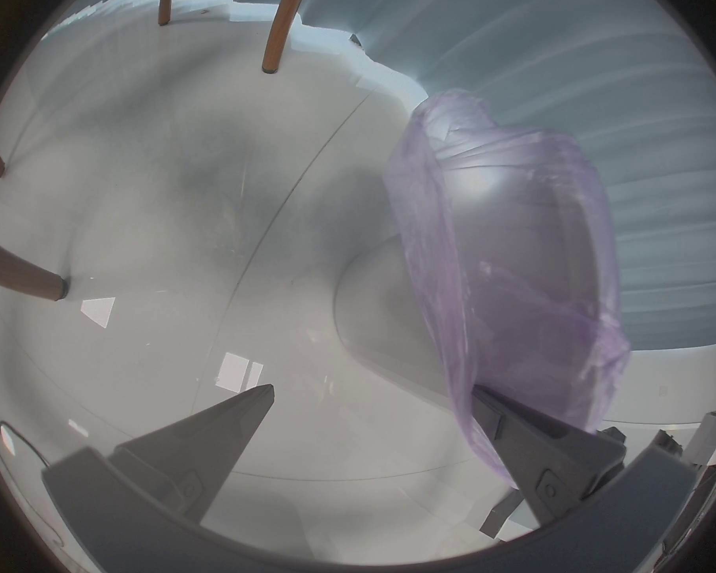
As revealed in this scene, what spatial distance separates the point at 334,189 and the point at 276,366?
0.792ft

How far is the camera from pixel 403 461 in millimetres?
291

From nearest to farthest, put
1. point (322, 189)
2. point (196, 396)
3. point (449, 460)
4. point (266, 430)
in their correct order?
point (196, 396) < point (266, 430) < point (322, 189) < point (449, 460)

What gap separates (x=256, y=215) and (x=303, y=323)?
0.139 m

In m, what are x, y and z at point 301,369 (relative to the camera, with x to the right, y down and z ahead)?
(-0.067, 0.098, 0.229)

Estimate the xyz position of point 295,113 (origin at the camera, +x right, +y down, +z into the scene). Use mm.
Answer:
(-96, -262, 249)

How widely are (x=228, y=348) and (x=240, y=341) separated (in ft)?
0.050

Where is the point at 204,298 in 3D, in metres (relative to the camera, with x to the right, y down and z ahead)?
(-0.160, 0.012, 0.185)

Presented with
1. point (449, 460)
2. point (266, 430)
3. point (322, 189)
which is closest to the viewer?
point (266, 430)

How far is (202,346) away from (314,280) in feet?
0.482

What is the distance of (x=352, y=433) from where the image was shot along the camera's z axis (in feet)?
0.825

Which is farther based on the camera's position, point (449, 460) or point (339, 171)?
point (449, 460)

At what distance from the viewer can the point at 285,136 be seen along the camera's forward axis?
0.787 ft

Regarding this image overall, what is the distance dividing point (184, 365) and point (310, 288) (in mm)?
166

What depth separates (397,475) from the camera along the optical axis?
281 mm

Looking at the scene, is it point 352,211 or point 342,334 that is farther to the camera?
point 352,211

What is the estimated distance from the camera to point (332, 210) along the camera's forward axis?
0.269 meters

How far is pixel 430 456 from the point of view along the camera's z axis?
327mm

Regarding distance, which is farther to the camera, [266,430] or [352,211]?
[352,211]

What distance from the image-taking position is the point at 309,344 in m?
0.238

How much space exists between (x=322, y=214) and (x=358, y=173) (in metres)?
0.101

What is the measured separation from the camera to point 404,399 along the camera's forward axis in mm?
302

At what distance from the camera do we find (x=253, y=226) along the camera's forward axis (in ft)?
0.710
